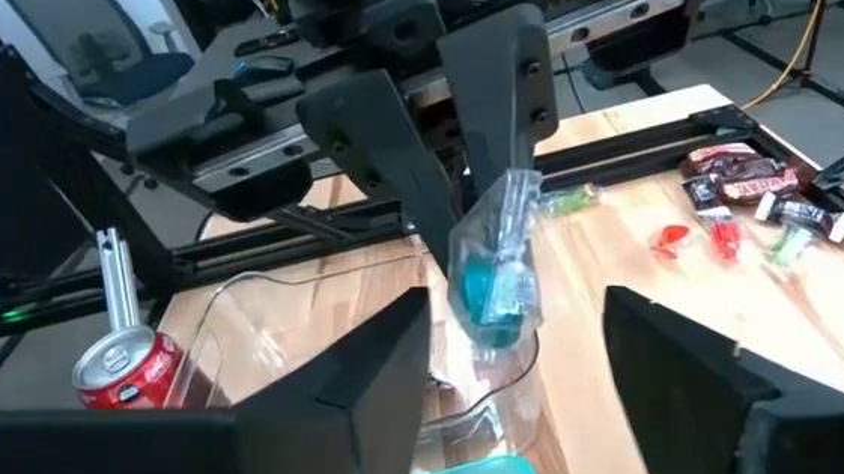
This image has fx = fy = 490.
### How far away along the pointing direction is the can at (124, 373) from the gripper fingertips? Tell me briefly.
Approximately 0.179 m.

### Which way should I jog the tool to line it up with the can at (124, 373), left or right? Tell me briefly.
Going by the photo, left.

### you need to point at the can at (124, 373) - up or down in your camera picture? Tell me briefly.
Down, in the camera frame.

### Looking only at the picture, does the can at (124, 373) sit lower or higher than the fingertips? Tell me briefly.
The can at (124, 373) is lower in the picture.

